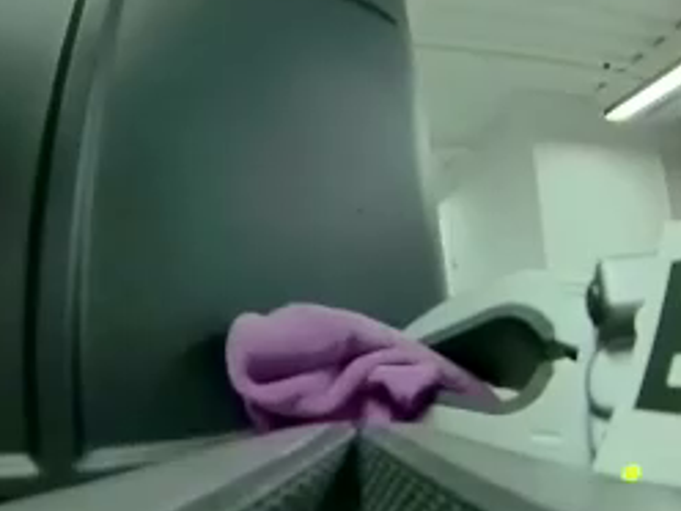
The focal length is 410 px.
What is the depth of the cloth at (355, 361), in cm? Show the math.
True size: about 9.8 cm
Opposite edges: (226, 371), (442, 355)
Size in pixels = sqrt((442 - 226)^2 + (371 - 355)^2) = 217 px
Depth = focal length * true size / size in pixels = 410 * 9.8 / 217 = 18.5 cm
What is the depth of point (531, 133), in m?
3.14
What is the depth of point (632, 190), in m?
3.15
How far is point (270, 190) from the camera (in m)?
0.23
